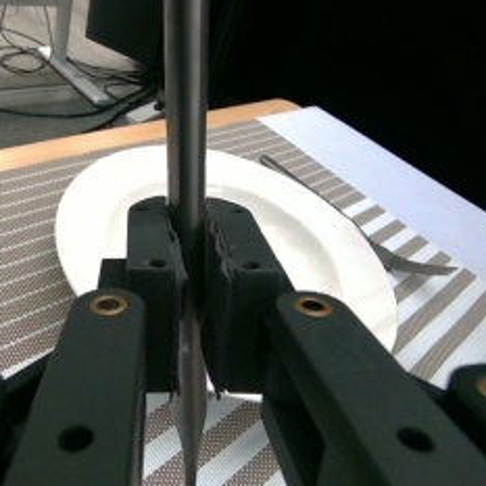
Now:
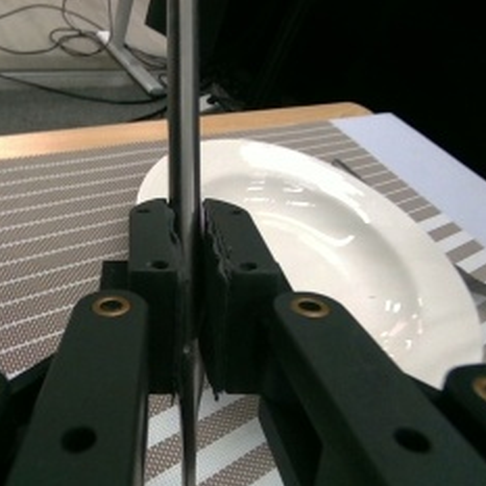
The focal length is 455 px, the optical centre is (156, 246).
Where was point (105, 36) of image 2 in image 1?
[46, 51]
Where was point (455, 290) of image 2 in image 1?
[373, 270]
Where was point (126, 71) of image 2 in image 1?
[71, 85]
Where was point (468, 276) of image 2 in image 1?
[391, 255]
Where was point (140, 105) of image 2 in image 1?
[88, 117]
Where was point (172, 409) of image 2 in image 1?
hidden
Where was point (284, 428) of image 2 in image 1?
on the gripper
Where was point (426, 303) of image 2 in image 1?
[346, 285]
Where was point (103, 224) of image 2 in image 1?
[30, 242]
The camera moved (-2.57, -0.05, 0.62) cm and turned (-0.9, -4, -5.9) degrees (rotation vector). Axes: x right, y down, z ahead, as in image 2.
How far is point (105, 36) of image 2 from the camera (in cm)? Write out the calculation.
In image 1: (46, 51)
Lens distortion: small
Without the rotation = (46, 51) rotated by (0.9, 4, 5.9) degrees = (99, 36)
Shift in x = 99 − 105 = -6 px, too small to triangulate
Estimated depth ≈ 208.5 cm
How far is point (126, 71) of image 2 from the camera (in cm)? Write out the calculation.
In image 1: (71, 85)
Lens distortion: small
Without the rotation = (71, 85) rotated by (0.9, 4, 5.9) degrees = (120, 72)
Shift in x = 120 − 126 = -6 px, too small to triangulate
Estimated depth ≈ 191.8 cm
